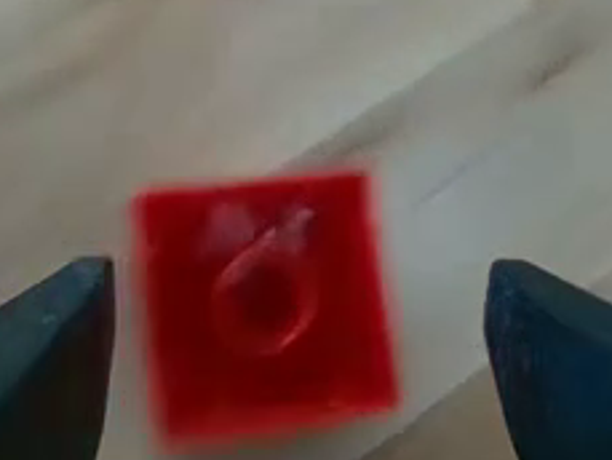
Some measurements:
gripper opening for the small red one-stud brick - 3.3 centimeters.
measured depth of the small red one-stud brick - 11.5 centimeters.
